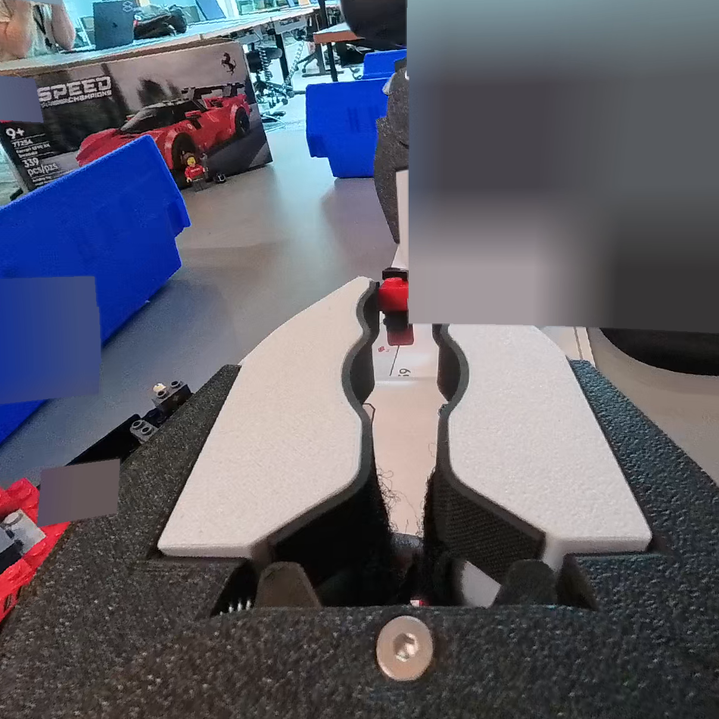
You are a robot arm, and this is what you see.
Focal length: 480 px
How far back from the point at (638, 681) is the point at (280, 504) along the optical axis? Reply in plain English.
The gap is 2.5 centimeters.

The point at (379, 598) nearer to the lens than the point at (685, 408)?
yes

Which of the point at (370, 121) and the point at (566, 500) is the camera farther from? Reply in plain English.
The more distant is the point at (370, 121).

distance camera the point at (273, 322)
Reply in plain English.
32.3 centimeters.

